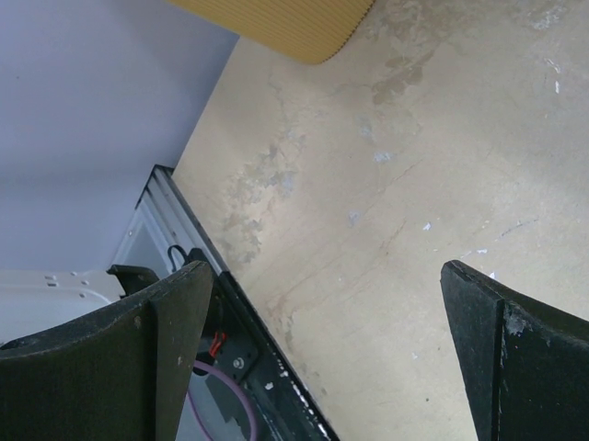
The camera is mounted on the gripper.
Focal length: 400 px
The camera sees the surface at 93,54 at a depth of 548 mm.
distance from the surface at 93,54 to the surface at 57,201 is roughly 244 mm
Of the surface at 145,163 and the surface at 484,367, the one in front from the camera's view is the surface at 484,367.
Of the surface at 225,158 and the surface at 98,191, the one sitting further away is the surface at 98,191.
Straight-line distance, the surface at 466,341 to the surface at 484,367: 15 mm.
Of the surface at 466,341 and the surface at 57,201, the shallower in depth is the surface at 466,341.
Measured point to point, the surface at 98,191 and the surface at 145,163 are 87 mm apart.
